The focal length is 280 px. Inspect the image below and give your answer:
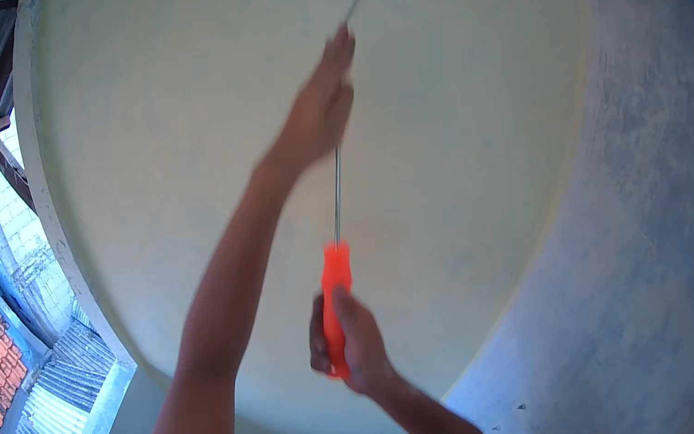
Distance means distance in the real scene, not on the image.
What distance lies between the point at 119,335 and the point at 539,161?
138.9cm

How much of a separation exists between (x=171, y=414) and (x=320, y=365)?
0.180 m

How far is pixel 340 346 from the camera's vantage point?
28.6 centimetres

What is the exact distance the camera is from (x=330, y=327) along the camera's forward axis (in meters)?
0.292

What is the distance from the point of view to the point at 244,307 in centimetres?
27.8

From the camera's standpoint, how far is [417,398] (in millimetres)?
278

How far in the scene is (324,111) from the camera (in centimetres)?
27.0

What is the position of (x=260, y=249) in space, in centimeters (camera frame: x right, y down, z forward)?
(-8.9, 3.3, 28.1)

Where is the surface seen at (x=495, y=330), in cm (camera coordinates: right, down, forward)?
(40.8, 30.1, 64.5)

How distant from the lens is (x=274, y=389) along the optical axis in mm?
810

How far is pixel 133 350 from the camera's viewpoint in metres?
0.752

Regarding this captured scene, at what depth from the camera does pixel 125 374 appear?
2.373 feet

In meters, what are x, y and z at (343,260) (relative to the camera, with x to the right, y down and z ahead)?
(-0.004, 0.047, 0.301)

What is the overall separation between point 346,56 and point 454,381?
96.8 centimetres

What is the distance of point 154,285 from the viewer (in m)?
0.574
